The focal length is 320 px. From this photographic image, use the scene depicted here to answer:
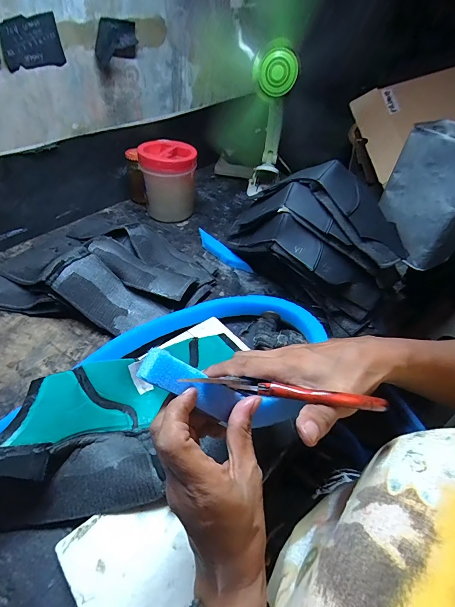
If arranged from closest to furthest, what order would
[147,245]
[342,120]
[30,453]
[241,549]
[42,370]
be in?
[241,549] → [30,453] → [42,370] → [147,245] → [342,120]

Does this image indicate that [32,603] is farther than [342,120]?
No

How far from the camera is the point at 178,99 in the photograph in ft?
2.626

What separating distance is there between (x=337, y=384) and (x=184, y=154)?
61.1cm

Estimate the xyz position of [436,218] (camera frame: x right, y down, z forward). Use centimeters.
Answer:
(38.2, -15.5, 59.9)

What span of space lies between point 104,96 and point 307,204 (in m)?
0.506

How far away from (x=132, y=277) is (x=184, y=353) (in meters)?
0.188

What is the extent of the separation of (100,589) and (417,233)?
0.707 meters

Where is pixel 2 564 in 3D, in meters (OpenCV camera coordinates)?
(-0.207, 0.240, 0.279)

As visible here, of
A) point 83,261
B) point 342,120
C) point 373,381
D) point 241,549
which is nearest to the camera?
point 241,549

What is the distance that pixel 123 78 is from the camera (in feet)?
2.200

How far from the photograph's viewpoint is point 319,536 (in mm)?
246

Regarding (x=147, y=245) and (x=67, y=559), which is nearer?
(x=67, y=559)

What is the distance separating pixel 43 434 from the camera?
0.297 meters

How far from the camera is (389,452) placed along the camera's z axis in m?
0.243

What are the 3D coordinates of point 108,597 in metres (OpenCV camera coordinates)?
(-0.099, 0.245, 0.255)

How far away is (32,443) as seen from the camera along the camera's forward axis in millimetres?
289

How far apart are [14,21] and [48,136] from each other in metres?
0.166

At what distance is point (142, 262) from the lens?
54.1 cm

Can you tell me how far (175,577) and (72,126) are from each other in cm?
75.6

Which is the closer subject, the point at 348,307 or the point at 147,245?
the point at 348,307

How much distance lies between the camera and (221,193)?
0.838m

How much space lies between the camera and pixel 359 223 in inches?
18.42
